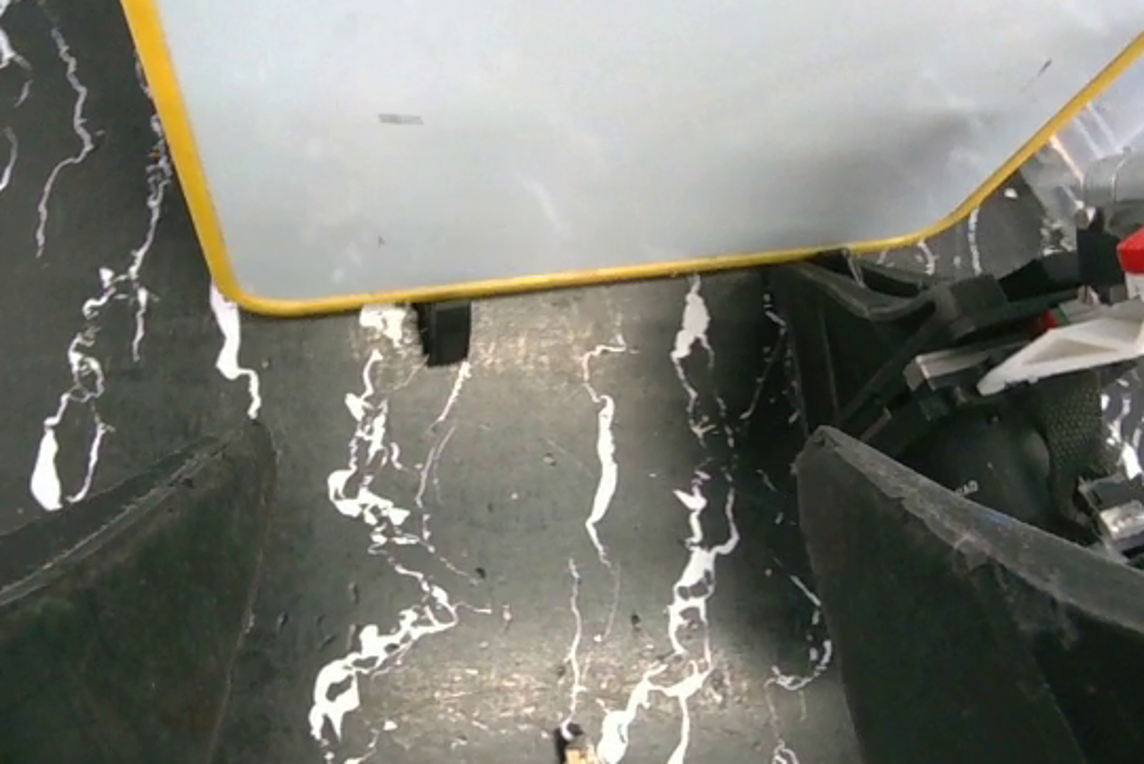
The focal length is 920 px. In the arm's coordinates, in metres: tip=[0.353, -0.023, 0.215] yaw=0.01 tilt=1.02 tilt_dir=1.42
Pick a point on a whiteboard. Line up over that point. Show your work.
Whiteboard: pixel (586, 45)
Spot straight below the gripper: (404, 439)
Error right in the picture ≈ 0.025 m
Error up in the picture ≈ 0.091 m
Picture right, in the arm's axes = (cos(yaw), sin(yaw)) = (cos(0.01), sin(0.01)) = (1.000, 0.010)
Picture up, in the arm's axes = (-sin(yaw), cos(yaw)) = (-0.010, 1.000)
Move = error right × picture right + error up × picture up = 0.025 × (1.000, 0.010) + 0.091 × (-0.010, 1.000) = (0.024, 0.091) m
Target = tip + move = (0.353, -0.023) + (0.024, 0.091) = (0.377, 0.068) m
Distance to move = √(0.024² + 0.091²) = 0.094 m
Already lined up (within 0.02 m)? 0.094 ≥ 0.02, so no
